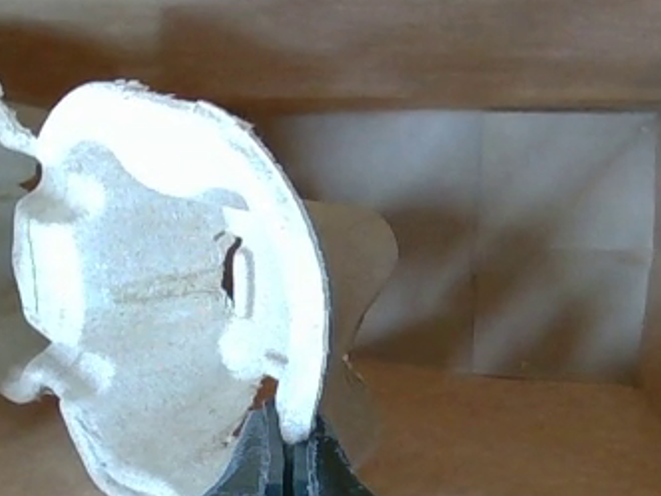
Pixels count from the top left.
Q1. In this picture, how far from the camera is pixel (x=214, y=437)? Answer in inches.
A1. Depth: 7.1 in.

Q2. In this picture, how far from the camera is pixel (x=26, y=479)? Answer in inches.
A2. Depth: 8.8 in.

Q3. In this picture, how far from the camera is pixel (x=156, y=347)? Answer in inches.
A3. Depth: 7.8 in.

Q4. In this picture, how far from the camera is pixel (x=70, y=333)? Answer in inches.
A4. Depth: 7.7 in.

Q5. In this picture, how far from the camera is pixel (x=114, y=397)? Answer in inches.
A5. Depth: 7.8 in.

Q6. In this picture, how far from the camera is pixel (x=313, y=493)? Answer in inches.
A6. Depth: 3.8 in.

